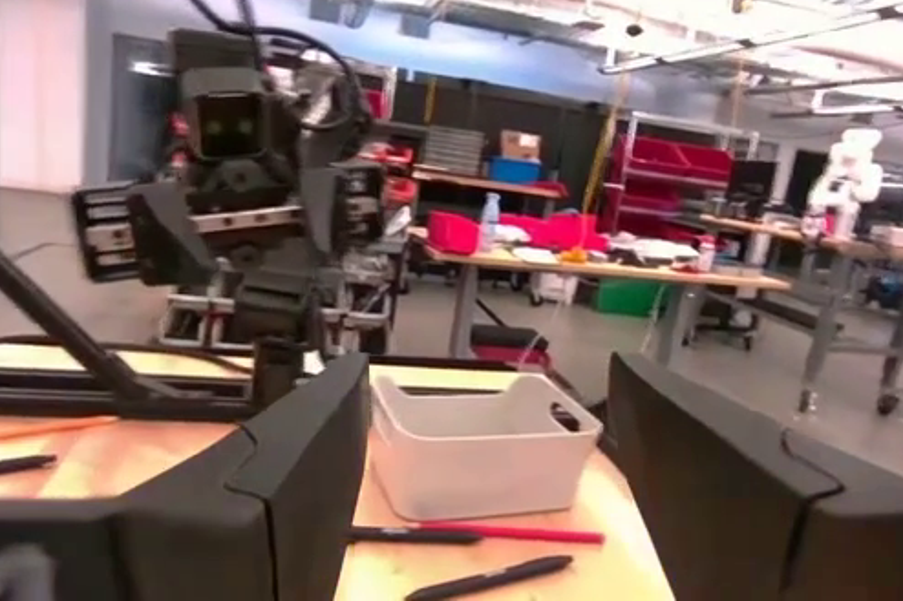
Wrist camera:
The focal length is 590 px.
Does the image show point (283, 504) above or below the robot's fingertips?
below
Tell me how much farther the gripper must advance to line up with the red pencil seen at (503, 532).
0.287 m
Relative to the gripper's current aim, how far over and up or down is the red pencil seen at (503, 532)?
0.049 m right / 0.316 m down
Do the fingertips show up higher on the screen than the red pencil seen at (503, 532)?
yes
